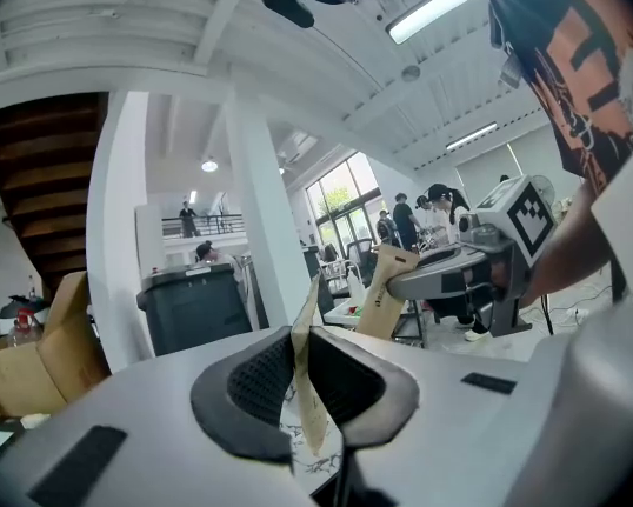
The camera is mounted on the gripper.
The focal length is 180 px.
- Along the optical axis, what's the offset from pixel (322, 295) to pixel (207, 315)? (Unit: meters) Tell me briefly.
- Approximately -0.773 m.
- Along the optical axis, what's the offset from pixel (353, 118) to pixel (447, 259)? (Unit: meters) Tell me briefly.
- Approximately -1.749 m.
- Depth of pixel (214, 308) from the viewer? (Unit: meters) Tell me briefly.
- Close to 0.849 m.
